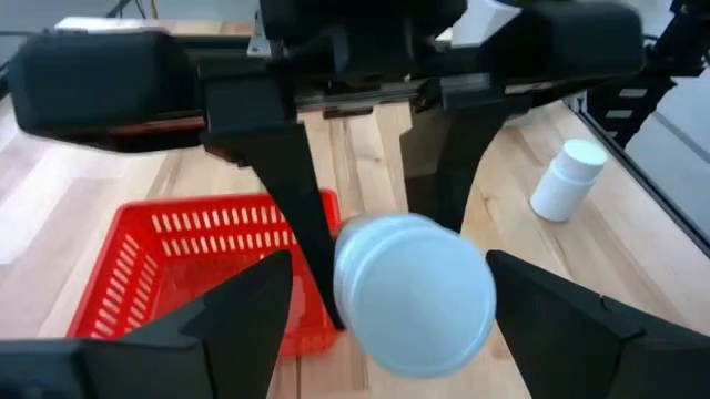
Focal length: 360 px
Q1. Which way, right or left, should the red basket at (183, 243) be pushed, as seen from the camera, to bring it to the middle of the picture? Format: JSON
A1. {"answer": "right"}

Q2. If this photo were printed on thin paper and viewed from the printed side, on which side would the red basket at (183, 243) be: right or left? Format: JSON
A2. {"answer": "left"}

